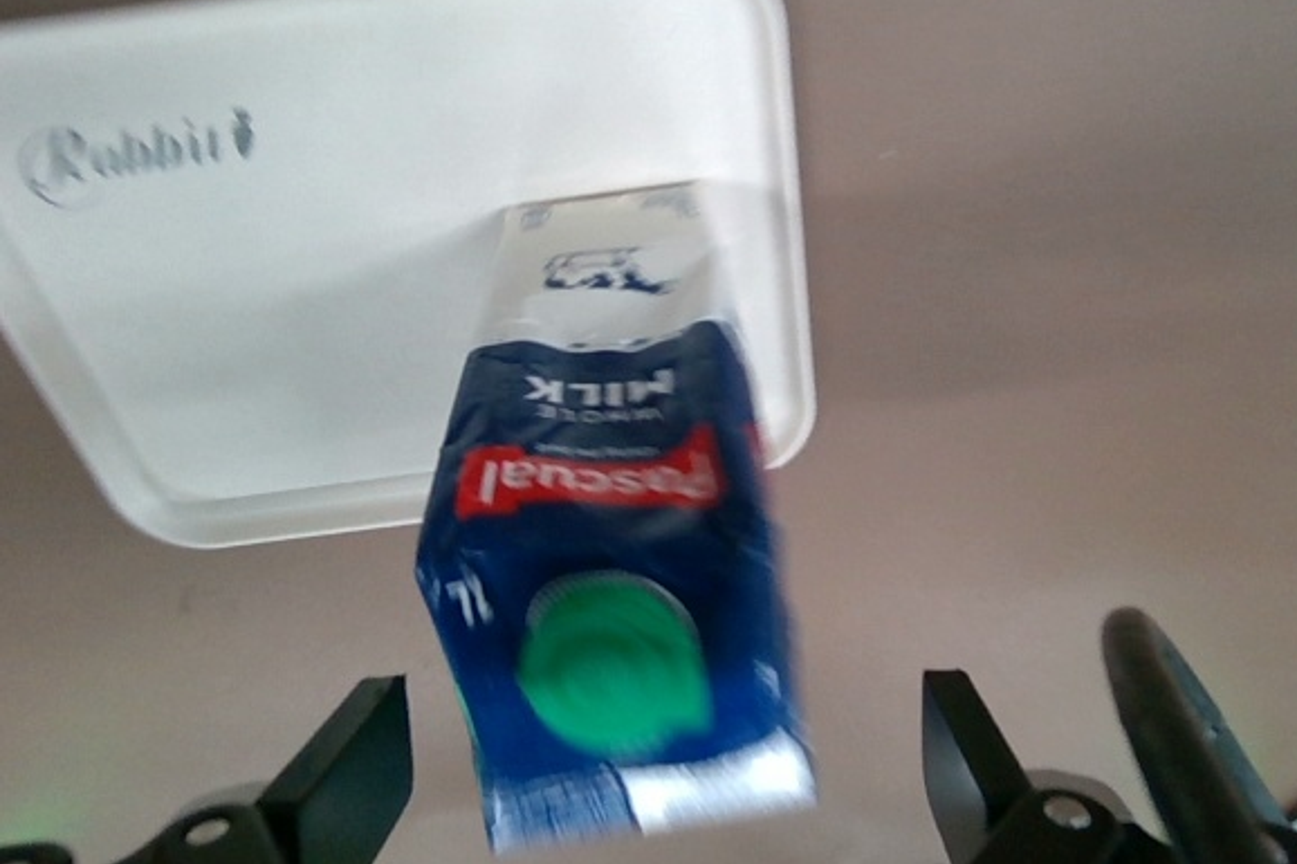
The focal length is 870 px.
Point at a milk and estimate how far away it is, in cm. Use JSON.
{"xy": [611, 580], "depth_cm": 16.2}
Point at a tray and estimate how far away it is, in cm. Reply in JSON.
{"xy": [295, 322], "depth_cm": 35.0}
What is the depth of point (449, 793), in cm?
52.2
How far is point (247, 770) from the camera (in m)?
0.502
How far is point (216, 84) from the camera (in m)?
0.301
